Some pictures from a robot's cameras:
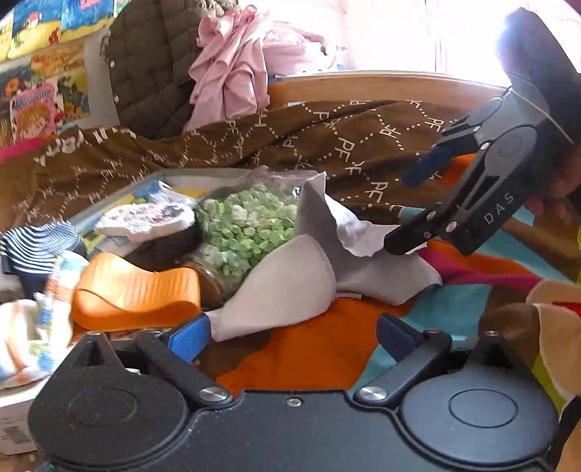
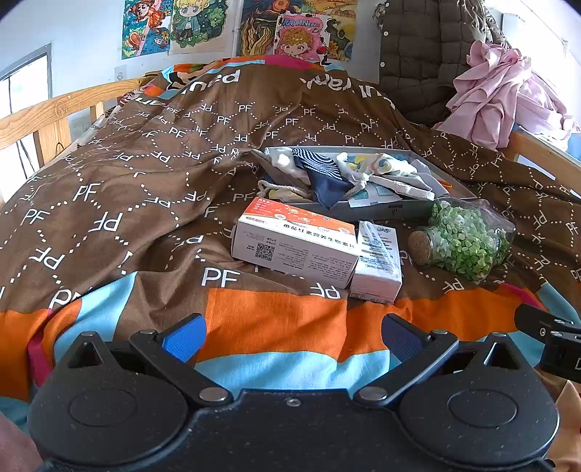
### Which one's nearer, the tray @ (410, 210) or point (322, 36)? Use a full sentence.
From the camera's viewpoint, the closer of the tray @ (410, 210) and point (322, 36) is the tray @ (410, 210).

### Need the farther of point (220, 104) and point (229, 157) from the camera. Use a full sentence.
Seen from the camera, of point (220, 104) and point (229, 157) the further one is point (220, 104).

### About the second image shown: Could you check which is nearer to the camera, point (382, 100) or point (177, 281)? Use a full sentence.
In the depth comparison of point (382, 100) and point (177, 281), the closer one is point (177, 281).

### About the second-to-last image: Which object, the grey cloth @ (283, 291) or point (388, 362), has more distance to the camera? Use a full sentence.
Looking at the grey cloth @ (283, 291) and point (388, 362), the one further back is the grey cloth @ (283, 291).

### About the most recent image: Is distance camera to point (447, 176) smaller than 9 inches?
No

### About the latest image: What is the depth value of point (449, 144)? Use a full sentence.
The z-distance from the camera to point (449, 144) is 23.4 inches.

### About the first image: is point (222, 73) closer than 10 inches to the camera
No

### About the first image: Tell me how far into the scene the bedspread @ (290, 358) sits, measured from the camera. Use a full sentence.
Measured from the camera, the bedspread @ (290, 358) is 6.6 inches away.

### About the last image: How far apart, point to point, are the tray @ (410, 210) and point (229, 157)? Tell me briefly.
Straight-line distance, the tray @ (410, 210) to point (229, 157): 12.9 inches.

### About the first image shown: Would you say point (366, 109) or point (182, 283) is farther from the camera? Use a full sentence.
Comparing point (182, 283) and point (366, 109), the more distant object is point (366, 109).

